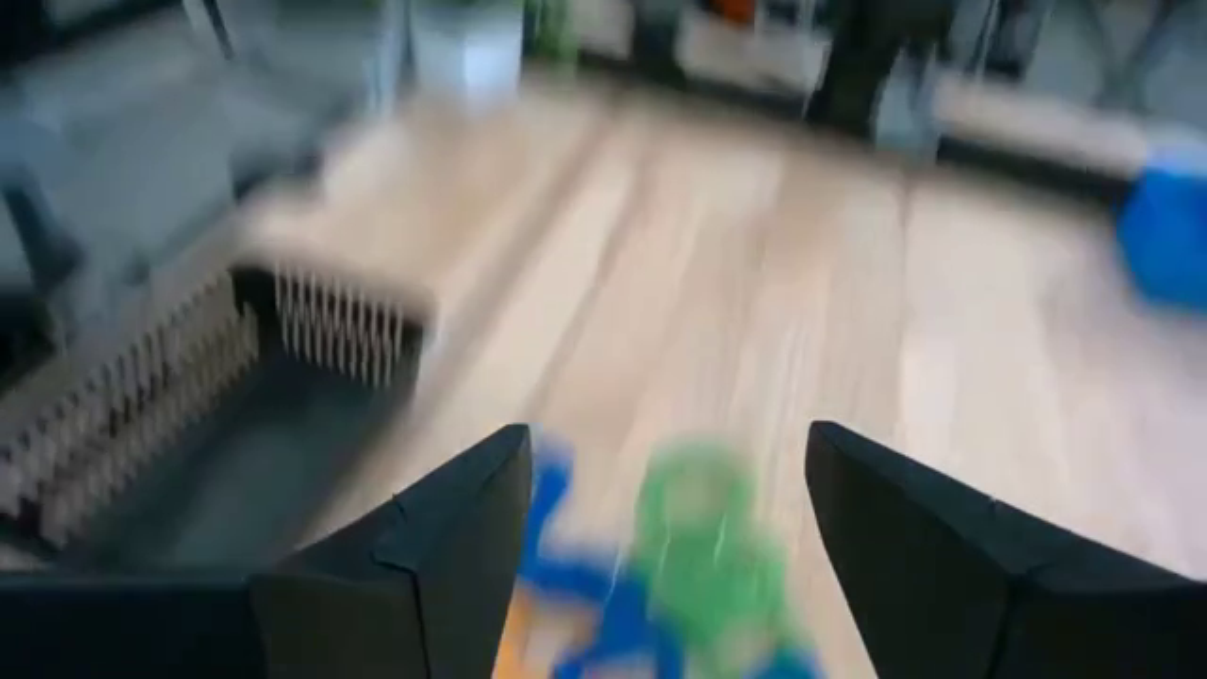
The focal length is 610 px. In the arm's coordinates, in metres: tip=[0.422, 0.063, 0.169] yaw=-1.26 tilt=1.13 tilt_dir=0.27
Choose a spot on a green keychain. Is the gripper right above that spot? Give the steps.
Green keychain: at (702, 529)
Where the gripper would land: below the picture
Offset right in the picture ~ 0.048 m
Offset up in the picture ~ 0.067 m
Picture right, in the arm's axes = (cos(yaw), sin(yaw)) = (cos(-1.26), sin(-1.26)) = (0.306, -0.952)
Picture up, in the arm's axes = (-sin(yaw), cos(yaw)) = (0.952, 0.306)
Move = offset right * picture right + offset up * picture up = 0.048 * (0.306, -0.952) + 0.067 * (0.952, 0.306) = (0.078, -0.025) m
Target = tip + move = (0.422, 0.063) + (0.078, -0.025) = (0.500, 0.038) m
Distance to move = sqrt(0.078**2 + (-0.025)**2) = 0.082 m
Lined up (within 0.02 m)? 0.082 >= 0.02, so no
